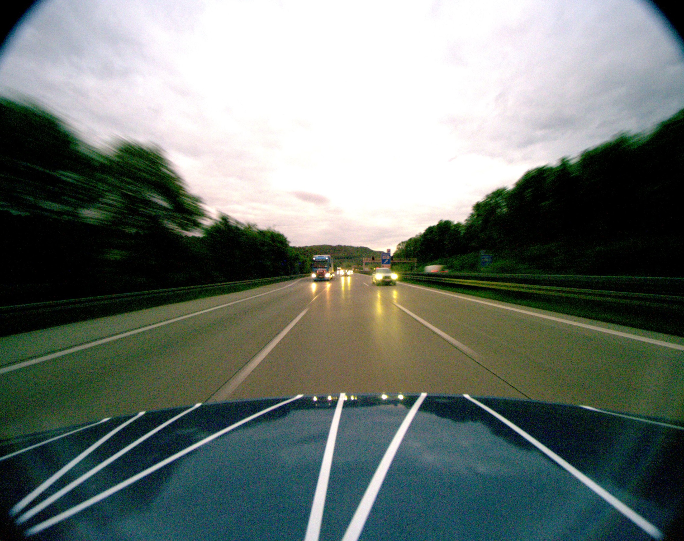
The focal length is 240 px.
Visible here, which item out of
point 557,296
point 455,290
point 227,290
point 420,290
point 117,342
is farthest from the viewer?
point 227,290

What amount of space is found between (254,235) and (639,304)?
3378 cm

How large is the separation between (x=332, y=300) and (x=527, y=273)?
33.6 ft

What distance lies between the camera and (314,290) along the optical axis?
20053 millimetres

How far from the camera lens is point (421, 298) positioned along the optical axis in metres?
12.9

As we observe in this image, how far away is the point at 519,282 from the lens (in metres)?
11.1

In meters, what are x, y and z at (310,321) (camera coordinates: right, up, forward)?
(-1.05, -1.58, 7.81)

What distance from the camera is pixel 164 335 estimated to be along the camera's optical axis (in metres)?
6.58

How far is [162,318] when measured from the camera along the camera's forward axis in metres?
9.09

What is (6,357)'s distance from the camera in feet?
16.6

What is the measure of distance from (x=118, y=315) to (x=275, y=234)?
39.9 meters

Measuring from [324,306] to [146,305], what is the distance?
845 cm

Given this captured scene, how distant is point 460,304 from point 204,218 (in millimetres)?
23769

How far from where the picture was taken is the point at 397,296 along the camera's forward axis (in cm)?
1393

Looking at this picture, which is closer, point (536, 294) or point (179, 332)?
point (179, 332)

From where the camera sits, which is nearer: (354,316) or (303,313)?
(354,316)

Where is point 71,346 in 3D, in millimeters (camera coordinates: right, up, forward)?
(-6396, -1729, 5643)

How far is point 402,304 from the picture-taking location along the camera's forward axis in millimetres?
10881

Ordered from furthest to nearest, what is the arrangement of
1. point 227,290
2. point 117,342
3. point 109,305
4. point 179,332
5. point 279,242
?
point 279,242, point 227,290, point 109,305, point 179,332, point 117,342

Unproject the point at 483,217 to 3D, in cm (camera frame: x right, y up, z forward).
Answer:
(4021, 1599, 6905)

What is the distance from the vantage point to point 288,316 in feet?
28.8

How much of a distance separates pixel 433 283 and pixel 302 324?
53.5ft

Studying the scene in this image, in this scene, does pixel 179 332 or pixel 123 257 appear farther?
pixel 123 257
